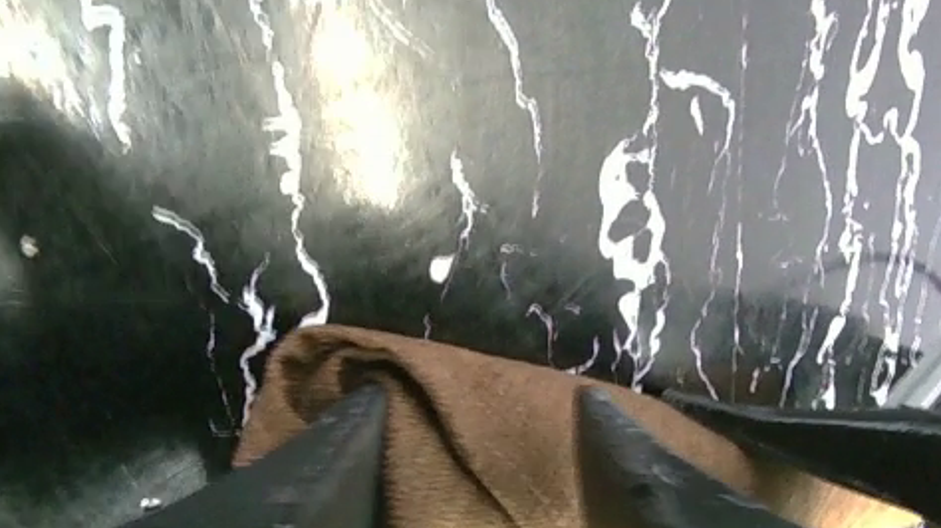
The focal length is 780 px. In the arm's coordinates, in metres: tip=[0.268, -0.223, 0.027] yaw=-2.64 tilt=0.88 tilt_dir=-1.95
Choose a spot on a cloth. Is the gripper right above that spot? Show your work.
Cloth: pixel (481, 499)
Going straight down, the gripper lands at: (472, 396)
Gap right in the image ~ -0.003 m
Gap up in the image ~ -0.019 m
Image right, in the arm's axes = (cos(yaw), sin(yaw)) = (cos(-2.64), sin(-2.64)) = (-0.877, -0.481)
Image up, in the arm's axes = (-sin(yaw), cos(yaw)) = (0.481, -0.877)
Move = gap right * image right + gap up * image up = -0.003 * (-0.877, -0.481) + (-0.019) * (0.481, -0.877) = (-0.007, 0.018) m
Target = tip + move = (0.268, -0.223) + (-0.007, 0.018) = (0.261, -0.205) m
Distance to move = sqrt((-0.007)**2 + 0.018**2) = 0.019 m
Lined up (within 0.02 m)? 0.019 < 0.02, so yes
